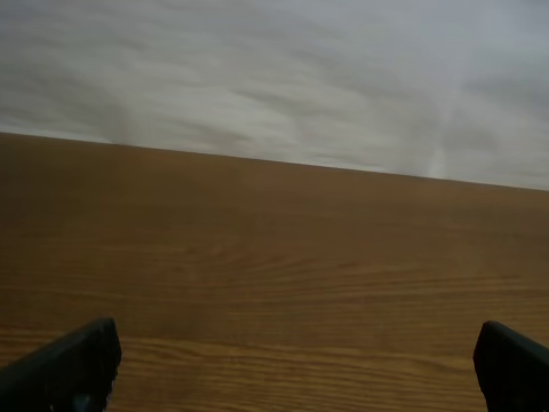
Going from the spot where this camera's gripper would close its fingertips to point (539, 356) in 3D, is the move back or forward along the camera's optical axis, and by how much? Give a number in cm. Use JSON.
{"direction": "back", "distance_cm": 2.6}

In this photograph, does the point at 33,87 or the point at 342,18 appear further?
the point at 33,87

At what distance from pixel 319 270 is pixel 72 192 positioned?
329mm

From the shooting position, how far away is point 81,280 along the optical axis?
350 millimetres

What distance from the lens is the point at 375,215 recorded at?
19.87 inches

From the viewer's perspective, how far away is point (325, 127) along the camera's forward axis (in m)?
0.601

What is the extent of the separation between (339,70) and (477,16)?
8.19 inches

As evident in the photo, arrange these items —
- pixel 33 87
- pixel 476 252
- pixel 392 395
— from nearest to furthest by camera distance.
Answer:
pixel 392 395 → pixel 476 252 → pixel 33 87

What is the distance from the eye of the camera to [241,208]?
0.487 m

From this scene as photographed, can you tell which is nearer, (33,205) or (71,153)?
(33,205)

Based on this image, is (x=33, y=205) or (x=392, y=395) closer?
(x=392, y=395)

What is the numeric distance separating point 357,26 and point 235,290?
408 mm

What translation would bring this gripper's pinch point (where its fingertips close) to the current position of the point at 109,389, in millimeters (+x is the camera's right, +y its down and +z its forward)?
(-48, 12, 3)

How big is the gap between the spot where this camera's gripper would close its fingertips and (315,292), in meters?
0.274

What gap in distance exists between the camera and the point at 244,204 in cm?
49.7

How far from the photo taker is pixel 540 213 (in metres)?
0.560

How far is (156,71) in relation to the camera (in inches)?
22.16

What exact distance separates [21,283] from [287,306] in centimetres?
24.0

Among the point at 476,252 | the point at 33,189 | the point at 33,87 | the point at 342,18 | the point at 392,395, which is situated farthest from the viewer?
the point at 33,87

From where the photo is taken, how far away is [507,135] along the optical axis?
0.596 m

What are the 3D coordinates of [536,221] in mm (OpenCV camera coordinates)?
(396, 23, 536)

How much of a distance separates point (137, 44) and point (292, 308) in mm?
442

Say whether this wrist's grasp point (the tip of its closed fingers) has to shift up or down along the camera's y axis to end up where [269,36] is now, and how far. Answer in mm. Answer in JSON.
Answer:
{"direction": "up", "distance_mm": 281}

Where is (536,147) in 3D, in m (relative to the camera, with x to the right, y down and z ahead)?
(0.447, -0.100, 0.604)

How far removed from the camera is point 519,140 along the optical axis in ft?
1.968

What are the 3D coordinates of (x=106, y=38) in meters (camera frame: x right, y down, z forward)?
(-0.239, -0.241, 0.542)

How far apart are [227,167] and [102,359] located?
51.0 cm
